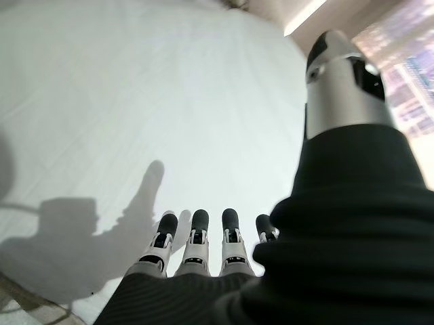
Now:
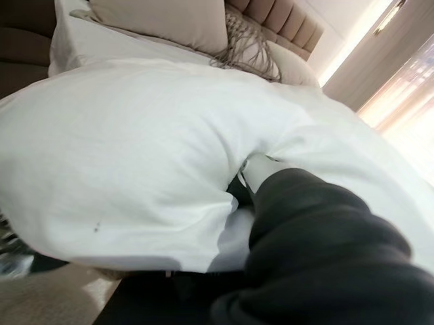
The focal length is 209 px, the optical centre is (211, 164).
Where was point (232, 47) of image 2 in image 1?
out of view
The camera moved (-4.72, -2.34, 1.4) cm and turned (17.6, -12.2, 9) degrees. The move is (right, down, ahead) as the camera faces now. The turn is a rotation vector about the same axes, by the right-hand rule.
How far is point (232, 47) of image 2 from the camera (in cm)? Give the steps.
Match in image 1: out of view, so can't triangulate
Depth by eye ~ 99.7 cm
